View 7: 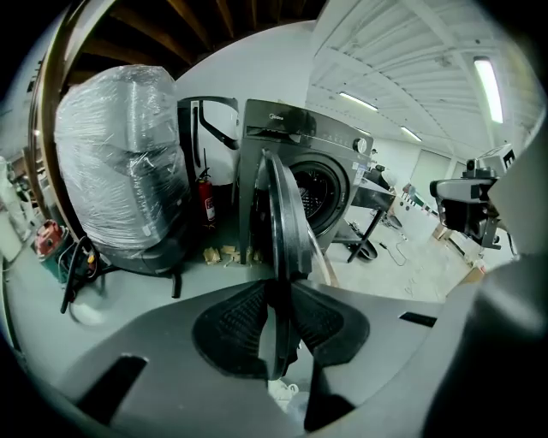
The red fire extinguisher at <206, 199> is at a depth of 33 inches.
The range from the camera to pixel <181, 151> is 26 inches.
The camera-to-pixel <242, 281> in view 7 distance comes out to 27 inches.
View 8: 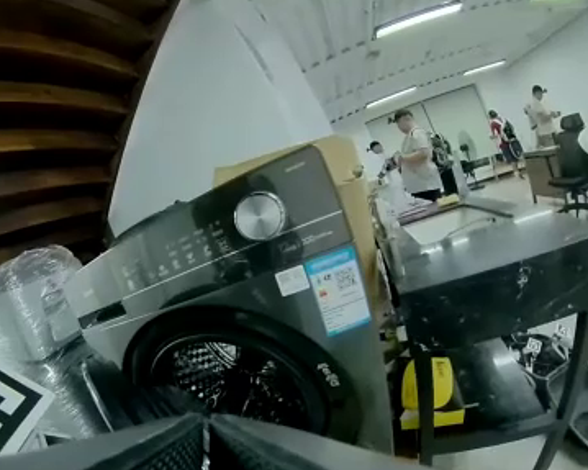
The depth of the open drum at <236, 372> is 31 inches.
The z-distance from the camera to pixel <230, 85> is 57 inches.
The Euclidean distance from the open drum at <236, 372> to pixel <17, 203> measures 68 inches.
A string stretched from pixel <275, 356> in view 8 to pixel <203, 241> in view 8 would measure 8 inches.
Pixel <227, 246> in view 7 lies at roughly 34 inches from the camera.
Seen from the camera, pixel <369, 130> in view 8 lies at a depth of 228 inches.
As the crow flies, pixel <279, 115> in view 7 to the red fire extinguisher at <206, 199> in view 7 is 28 inches.
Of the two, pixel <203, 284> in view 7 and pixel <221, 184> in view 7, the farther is pixel <221, 184> in view 7.
